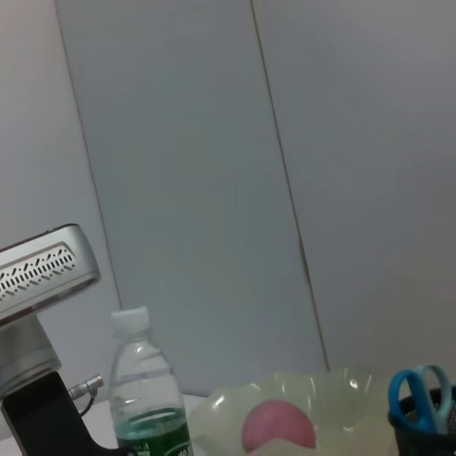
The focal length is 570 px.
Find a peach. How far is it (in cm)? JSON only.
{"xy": [277, 424], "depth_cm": 52.4}
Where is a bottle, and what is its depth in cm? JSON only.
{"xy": [147, 400], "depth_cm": 46.2}
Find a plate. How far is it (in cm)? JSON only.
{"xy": [328, 393], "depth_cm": 62.2}
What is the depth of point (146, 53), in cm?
82.1
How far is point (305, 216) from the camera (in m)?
0.650
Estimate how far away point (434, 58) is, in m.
0.513
